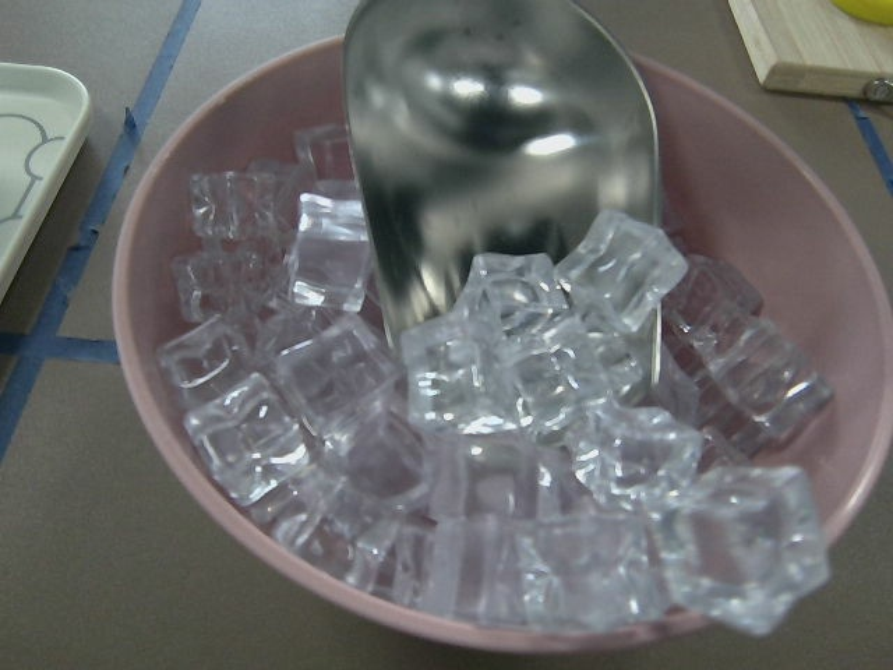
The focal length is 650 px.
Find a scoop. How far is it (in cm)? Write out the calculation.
Position in the image: (500, 115)
Endpoints: (357, 176), (653, 119)
Size in the image = √((653 - 357)² + (176 - 119)²) = 301 px
Actual size ≈ 9.5 cm
Distance from the camera = focal length × actual size / size in the image = 650 × 9.5 / 301 = 20.5 cm
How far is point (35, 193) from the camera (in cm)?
28.9
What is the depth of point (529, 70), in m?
0.206
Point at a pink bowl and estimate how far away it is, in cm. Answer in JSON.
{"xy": [758, 210], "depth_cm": 21.8}
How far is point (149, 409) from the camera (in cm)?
13.8
